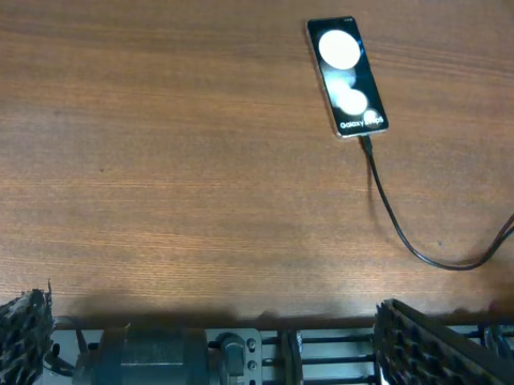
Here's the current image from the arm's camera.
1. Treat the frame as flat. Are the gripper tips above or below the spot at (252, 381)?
The gripper tips appear above the spot at (252, 381) in the frame.
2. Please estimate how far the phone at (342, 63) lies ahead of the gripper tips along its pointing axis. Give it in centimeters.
Around 40.3 centimeters forward.
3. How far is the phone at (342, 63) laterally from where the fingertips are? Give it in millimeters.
156 millimeters to the right, roughly.
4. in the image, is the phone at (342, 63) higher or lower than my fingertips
The phone at (342, 63) is higher in the image.
